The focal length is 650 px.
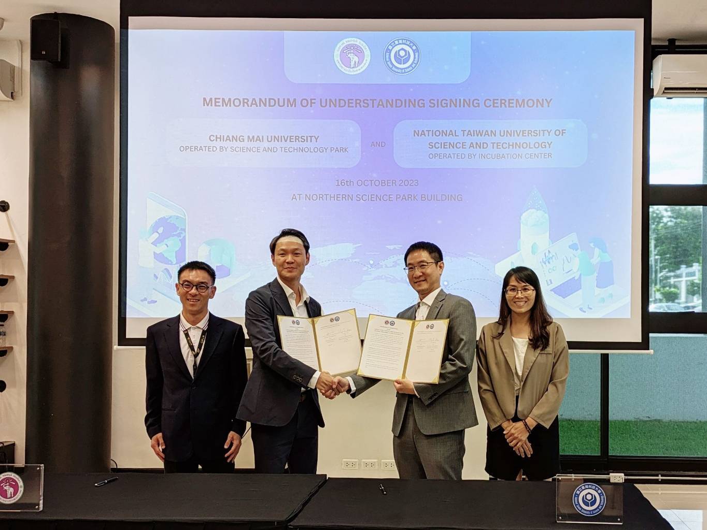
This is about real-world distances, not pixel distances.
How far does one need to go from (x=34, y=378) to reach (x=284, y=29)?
2.79 m

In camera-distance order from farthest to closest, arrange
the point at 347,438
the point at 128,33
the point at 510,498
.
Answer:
the point at 347,438 → the point at 128,33 → the point at 510,498

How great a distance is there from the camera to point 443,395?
9.62 ft

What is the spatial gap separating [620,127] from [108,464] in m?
3.97

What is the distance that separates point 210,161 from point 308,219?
2.24 ft

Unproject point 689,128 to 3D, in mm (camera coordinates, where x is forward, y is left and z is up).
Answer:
(4857, -2461, 1001)

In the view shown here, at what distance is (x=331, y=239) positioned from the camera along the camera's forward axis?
153 inches

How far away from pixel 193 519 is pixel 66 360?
3038 mm

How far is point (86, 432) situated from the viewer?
169 inches

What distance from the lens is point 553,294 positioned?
391 cm

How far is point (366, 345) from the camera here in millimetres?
3047

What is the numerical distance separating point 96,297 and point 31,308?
0.43m

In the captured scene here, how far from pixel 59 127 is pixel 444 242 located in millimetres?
2629

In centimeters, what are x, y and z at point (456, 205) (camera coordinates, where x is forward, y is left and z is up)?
(389, -61, 35)

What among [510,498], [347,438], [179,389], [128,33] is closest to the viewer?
[510,498]

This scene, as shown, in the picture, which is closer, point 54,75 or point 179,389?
point 179,389

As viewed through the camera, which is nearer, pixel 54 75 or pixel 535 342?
pixel 535 342

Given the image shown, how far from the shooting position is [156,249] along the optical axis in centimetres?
384

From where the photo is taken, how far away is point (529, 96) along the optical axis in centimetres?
390

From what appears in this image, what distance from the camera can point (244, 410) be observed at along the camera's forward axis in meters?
2.93

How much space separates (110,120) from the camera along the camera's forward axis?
443 cm

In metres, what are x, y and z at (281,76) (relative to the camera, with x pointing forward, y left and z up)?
(3.88, 0.43, 1.13)

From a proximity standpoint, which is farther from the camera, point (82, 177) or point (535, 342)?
point (82, 177)
